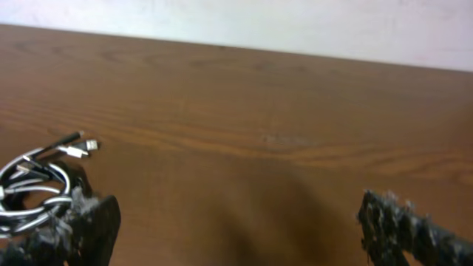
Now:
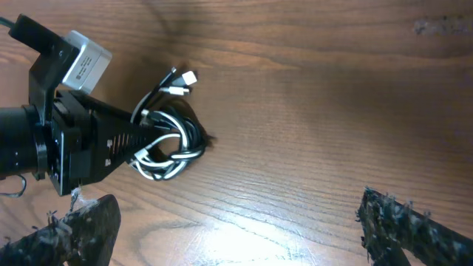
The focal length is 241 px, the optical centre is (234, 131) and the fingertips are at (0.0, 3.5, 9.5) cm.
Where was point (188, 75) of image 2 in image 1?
[92, 143]
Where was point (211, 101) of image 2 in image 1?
[108, 166]
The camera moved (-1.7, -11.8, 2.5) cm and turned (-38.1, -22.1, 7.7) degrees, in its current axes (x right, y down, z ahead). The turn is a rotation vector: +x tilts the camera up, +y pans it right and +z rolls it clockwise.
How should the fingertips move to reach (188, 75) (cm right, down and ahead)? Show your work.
In image 1: (92, 143)
Lens distortion: small
Corrected for the turn = (92, 143) rotated by (38.1, 22.1, -7.7) degrees = (179, -13)
Disparity in y = -13 - 75 = -88 px
Pixels from centre = -13 - 131 = -144 px
Depth = (focal length * move down - pixels from centre * move ahead) / disparity = (241 * (-11.8) - (-144) * 2.5) / (-88) = (-2843.8 - (-360)) / (-88) = -2483.8 / (-88) = 28.2 cm
Right of the camera = (x - centre x) * depth / focal length = (188 - 234) * 28.2 / 241 = -5.4 cm
Down from the camera = (y - centre y) * depth / focal length = (75 - 131) * 28.2 / 241 = -6.6 cm
Offset = (right, down, depth) - fingertips = (-5.4, -6.6, 28.2) - (0.0, 3.5, 9.5) = (-5.4, -10.1, 18.7) cm
Between the fingers? no
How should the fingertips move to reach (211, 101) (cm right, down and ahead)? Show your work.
In image 1: (108, 166)
Lens distortion: small
Corrected for the turn = (108, 166) rotated by (38.1, 22.1, -7.7) degrees = (200, 9)
Disparity in y = 9 - 101 = -92 px
Pixels from centre = 9 - 131 = -122 px
Depth = (focal length * move down - pixels from centre * move ahead) / disparity = (241 * (-11.8) - (-122) * 2.5) / (-92) = (-2843.8 - (-305)) / (-92) = -2538.8 / (-92) = 27.6 cm
Right of the camera = (x - centre x) * depth / focal length = (211 - 234) * 27.6 / 241 = -2.6 cm
Down from the camera = (y - centre y) * depth / focal length = (101 - 131) * 27.6 / 241 = -3.4 cm
Offset = (right, down, depth) - fingertips = (-2.6, -3.4, 27.6) - (0.0, 3.5, 9.5) = (-2.6, -6.9, 18.1) cm
Between the fingers? no
